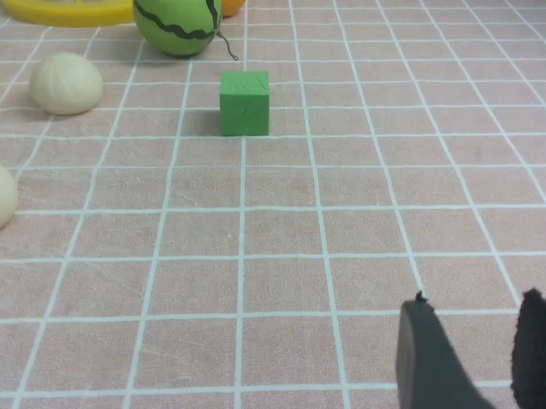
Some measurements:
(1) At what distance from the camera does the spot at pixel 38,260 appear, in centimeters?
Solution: Roughly 29.1 cm.
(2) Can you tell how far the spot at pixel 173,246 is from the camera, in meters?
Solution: Close to 0.300 m.
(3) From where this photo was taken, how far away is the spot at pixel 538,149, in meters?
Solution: Maybe 0.376 m.
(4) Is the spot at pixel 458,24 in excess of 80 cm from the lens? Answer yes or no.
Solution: No.
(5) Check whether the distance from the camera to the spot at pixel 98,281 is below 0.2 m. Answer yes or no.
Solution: No.
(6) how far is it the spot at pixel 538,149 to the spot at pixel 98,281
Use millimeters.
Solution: Roughly 314 mm.
